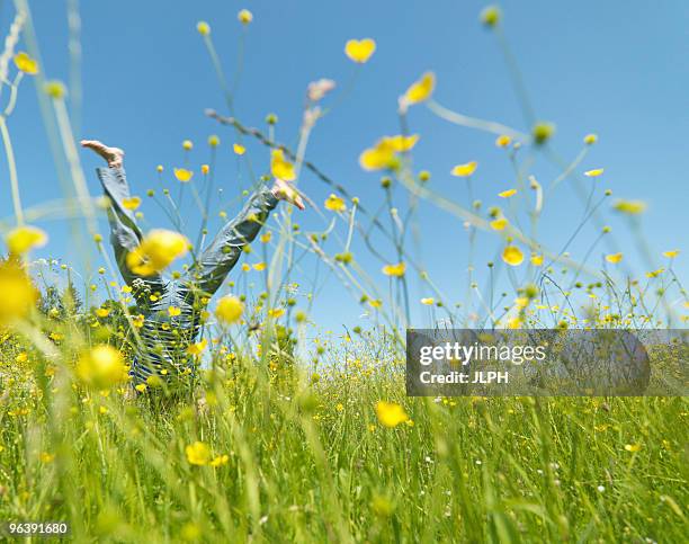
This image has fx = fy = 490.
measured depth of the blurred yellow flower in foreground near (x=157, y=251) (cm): 18.6
